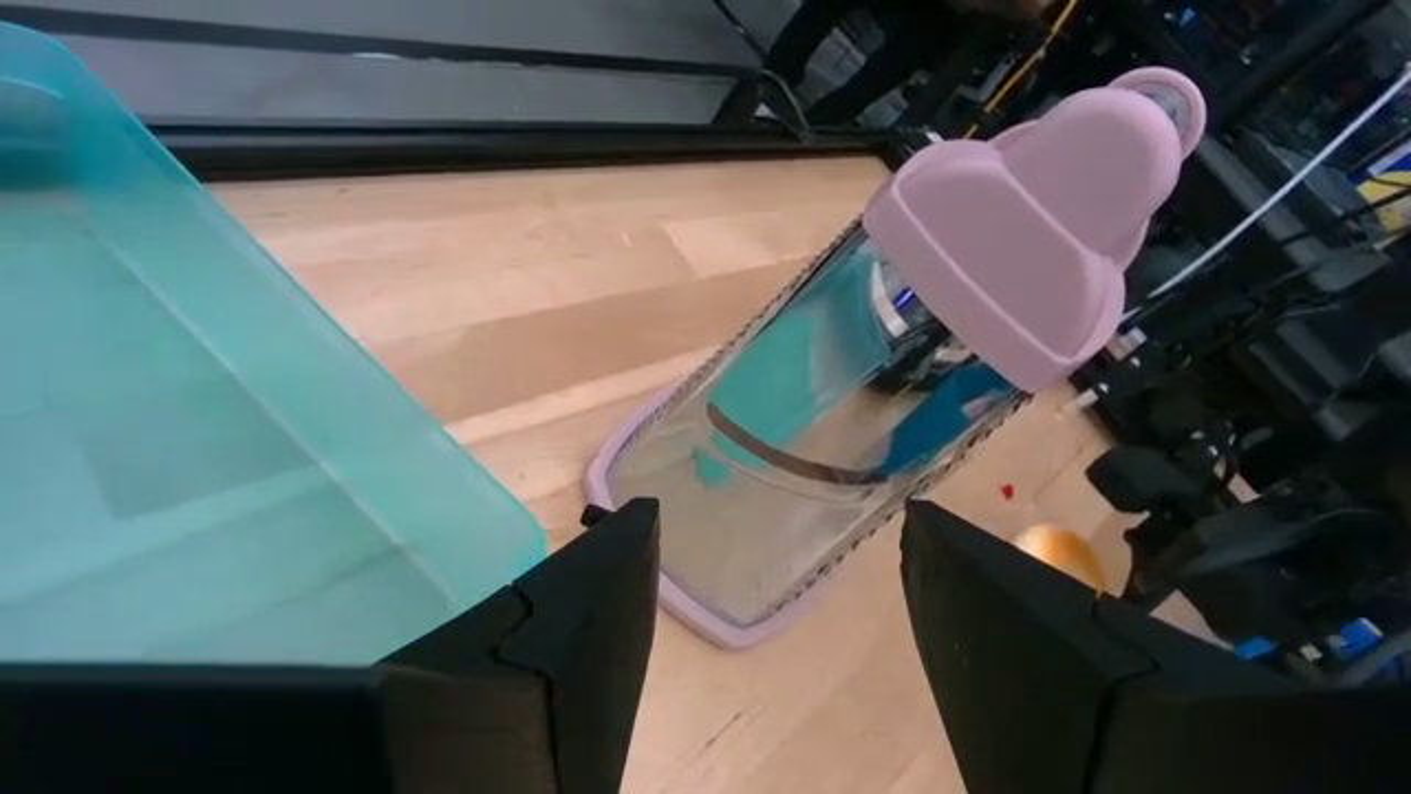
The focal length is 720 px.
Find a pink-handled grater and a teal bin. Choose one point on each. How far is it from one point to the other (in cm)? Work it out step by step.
Pink-handled grater: at (953, 307), depth ≈ 20.2 cm
Teal bin: at (252, 517), depth ≈ 24.8 cm
Difference in the image plane ≈ 23.9 cm
Depth difference = 24.8 - 20.2 = 4.6 cm
Distance = √(difference in the image plane² + depth difference²) = √(23.9² + 4.6²) = 24.3 cm
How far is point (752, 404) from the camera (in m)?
0.258
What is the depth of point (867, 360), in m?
0.231
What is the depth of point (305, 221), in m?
0.325
